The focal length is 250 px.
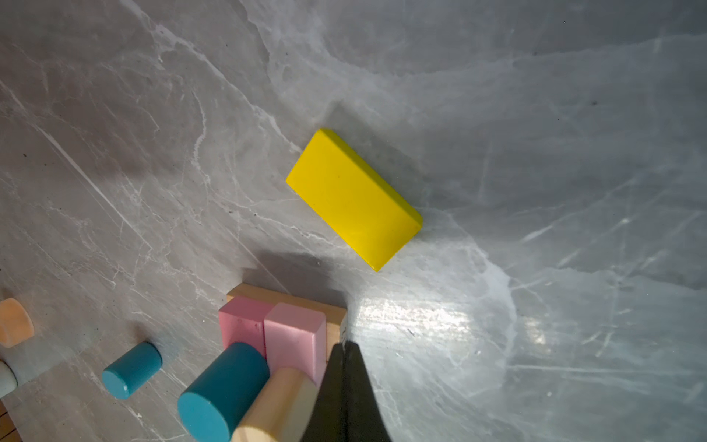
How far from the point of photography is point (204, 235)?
0.168 m

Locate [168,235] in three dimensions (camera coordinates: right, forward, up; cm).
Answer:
(-12.8, 17.9, -1.4)

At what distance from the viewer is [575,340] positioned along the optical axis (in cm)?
11.0

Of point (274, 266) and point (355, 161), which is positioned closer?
point (355, 161)

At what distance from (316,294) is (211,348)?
0.368ft

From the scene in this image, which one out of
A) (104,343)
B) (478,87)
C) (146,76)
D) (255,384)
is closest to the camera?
(478,87)

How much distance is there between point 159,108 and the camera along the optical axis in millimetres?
154

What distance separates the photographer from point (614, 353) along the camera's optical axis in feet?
0.348

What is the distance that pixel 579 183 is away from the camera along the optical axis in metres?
0.096

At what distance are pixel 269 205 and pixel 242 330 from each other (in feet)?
0.215

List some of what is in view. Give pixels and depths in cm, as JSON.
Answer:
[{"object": "yellow bar", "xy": [354, 199], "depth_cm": 11.1}]

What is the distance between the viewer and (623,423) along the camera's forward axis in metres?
0.112

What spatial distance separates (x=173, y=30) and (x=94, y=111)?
0.302 feet

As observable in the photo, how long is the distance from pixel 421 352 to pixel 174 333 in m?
0.199

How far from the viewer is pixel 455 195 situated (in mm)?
111

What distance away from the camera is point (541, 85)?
0.303 feet

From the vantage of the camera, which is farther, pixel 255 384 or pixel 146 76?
pixel 146 76

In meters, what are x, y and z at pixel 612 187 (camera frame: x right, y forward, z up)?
(0.101, 0.093, 0.010)
